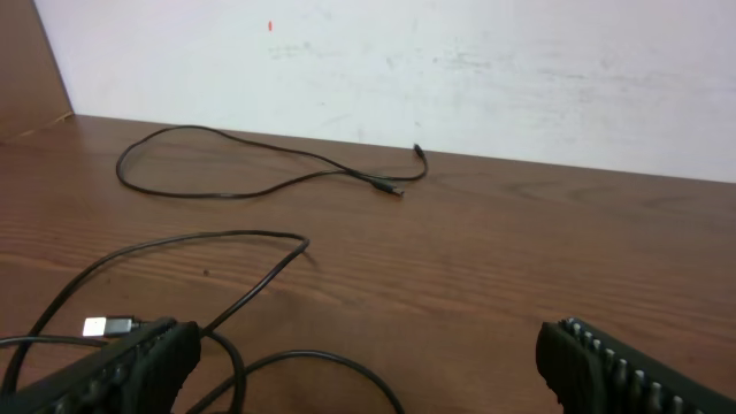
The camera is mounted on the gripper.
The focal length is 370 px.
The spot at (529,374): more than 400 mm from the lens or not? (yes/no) no
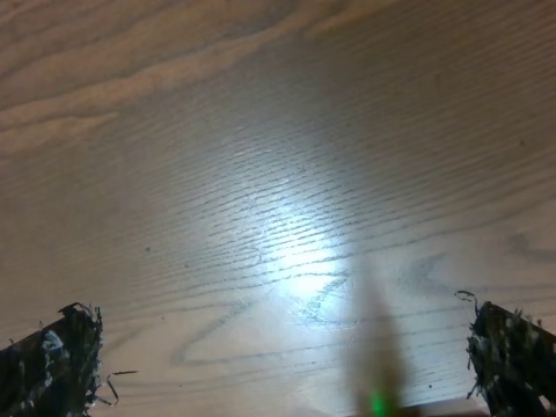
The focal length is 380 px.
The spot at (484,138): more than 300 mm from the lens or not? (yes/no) no
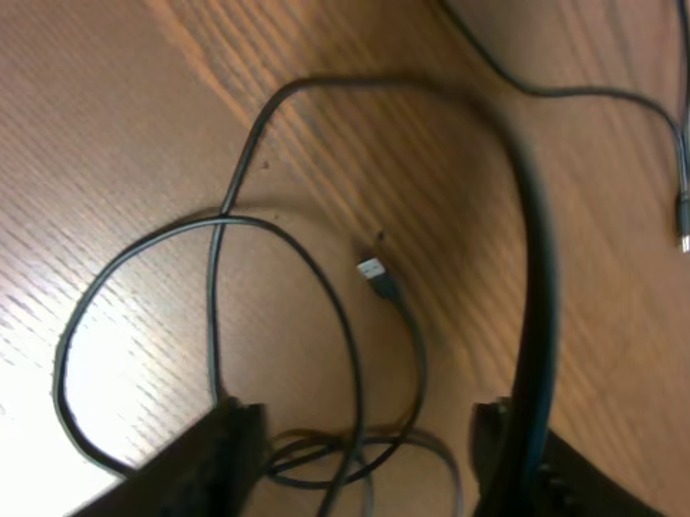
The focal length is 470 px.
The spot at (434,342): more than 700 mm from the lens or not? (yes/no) no
